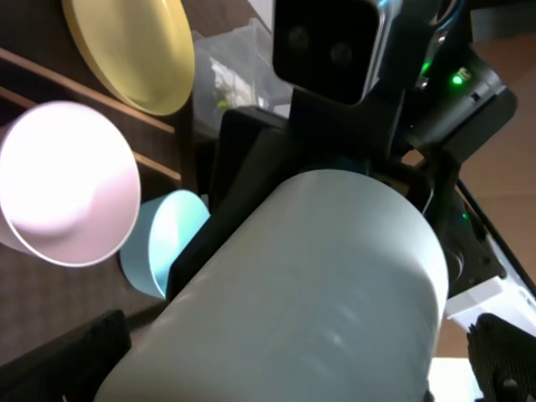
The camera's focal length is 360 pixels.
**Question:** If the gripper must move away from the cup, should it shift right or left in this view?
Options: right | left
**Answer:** right

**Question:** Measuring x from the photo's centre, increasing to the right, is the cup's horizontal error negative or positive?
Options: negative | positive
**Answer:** negative

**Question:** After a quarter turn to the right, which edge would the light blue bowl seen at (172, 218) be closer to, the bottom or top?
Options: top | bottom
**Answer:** top

